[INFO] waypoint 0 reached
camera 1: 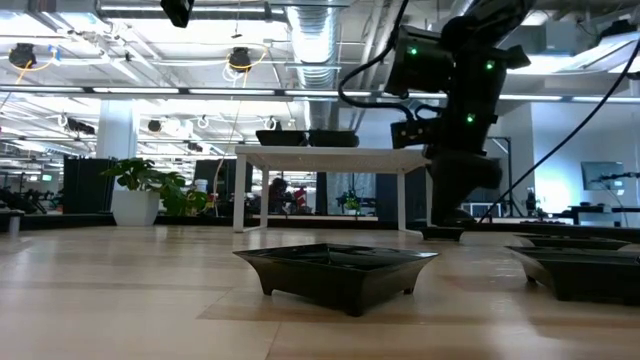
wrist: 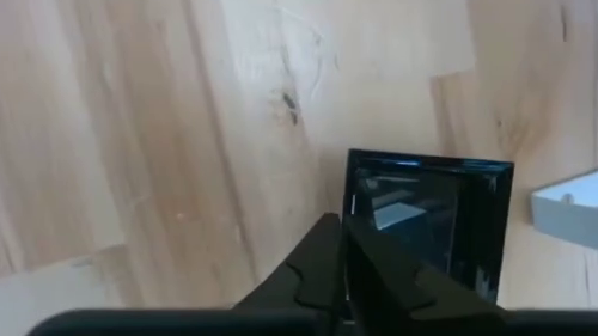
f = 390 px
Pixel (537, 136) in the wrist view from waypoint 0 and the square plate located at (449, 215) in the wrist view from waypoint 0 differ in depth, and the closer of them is the square plate located at (449, 215) in the wrist view from waypoint 0.
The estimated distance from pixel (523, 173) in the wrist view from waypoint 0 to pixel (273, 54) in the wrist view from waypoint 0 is eleven centimetres.
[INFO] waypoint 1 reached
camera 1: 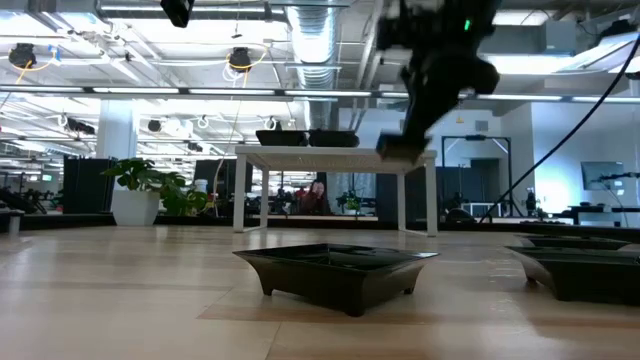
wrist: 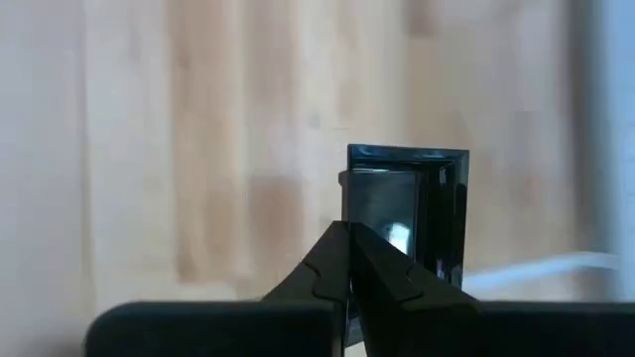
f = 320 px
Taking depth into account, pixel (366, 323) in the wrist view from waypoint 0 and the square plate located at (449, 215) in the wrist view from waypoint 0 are six centimetres apart.
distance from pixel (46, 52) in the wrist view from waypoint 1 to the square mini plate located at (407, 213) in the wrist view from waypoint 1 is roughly twenty-one centimetres
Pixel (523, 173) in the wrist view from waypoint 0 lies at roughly fifteen centimetres from the camera.
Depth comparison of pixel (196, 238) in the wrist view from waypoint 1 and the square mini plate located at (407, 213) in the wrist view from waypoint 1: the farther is pixel (196, 238) in the wrist view from waypoint 1.
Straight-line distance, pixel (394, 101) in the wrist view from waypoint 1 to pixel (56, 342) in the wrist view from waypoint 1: twenty-six centimetres.
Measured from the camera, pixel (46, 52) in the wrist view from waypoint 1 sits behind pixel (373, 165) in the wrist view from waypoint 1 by six centimetres.
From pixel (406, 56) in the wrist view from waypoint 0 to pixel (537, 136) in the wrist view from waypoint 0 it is seven centimetres.
